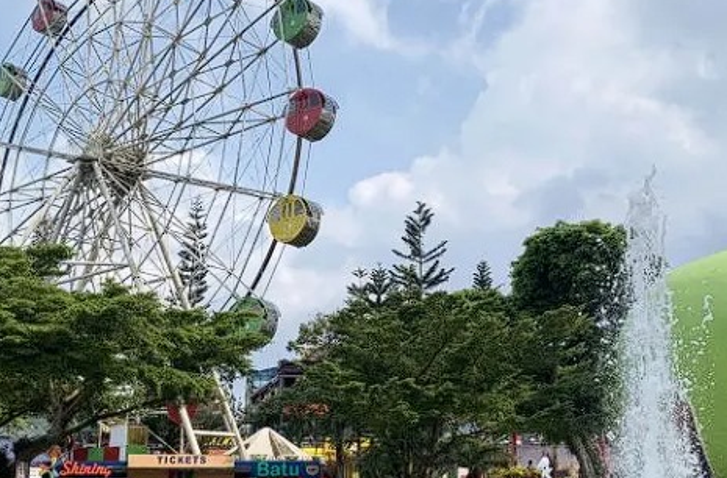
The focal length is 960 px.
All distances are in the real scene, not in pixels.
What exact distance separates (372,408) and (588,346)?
34.7 feet

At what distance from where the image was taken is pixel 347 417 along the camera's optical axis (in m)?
23.7

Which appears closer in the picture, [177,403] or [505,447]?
[177,403]

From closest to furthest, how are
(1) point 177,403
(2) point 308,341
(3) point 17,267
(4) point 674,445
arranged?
(4) point 674,445
(3) point 17,267
(1) point 177,403
(2) point 308,341

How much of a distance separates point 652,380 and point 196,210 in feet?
68.9

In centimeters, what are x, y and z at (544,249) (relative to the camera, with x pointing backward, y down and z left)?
(-3244, 36, -612)

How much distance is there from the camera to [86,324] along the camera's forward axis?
14.5 metres

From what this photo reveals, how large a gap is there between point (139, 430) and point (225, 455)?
745 cm

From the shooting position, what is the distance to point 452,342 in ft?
76.9

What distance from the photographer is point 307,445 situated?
49.7 metres

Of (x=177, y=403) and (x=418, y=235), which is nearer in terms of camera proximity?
(x=177, y=403)

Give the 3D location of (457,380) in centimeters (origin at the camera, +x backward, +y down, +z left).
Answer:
(-2303, 342, -226)

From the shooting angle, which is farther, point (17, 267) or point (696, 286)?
point (696, 286)

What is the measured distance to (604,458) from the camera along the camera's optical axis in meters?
31.0

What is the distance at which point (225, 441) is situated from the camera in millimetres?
31745

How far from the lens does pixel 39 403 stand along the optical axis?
18.1 metres

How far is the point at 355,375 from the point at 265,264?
5159 millimetres

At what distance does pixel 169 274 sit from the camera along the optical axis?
88.3ft

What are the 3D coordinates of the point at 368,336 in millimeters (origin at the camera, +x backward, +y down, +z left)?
(-23793, 2440, -115)

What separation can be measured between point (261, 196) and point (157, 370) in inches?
480

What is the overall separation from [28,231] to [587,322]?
17046 mm

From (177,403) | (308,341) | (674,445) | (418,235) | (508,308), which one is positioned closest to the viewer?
(674,445)

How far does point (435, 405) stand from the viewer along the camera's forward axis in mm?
22349
